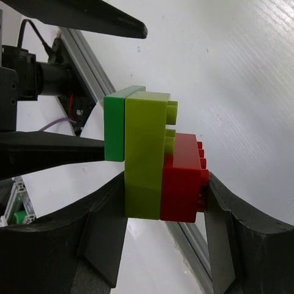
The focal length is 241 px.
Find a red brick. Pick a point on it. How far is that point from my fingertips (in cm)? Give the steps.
Where the fingertips would meet: pixel (166, 176), depth ≈ 14.9 cm
Red brick: pixel (183, 177), depth ≈ 12.0 cm
Forward = object depth - fingertip depth = 12.0 - 14.9 = -2.9 cm
Right of the fingertips ≈ 0.9 cm
Down from the fingertips ≈ -0.3 cm
Total distance = √(forward² + right² + down²) = √((-2.9)² + 0.9² + (-0.3)²) = 3.1 cm
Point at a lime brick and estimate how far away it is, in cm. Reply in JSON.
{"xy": [144, 153], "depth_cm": 11.6}
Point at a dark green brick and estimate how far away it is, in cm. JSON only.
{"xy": [114, 124], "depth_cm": 11.2}
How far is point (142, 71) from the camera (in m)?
0.355
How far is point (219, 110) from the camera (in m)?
0.278
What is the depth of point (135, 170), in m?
0.119
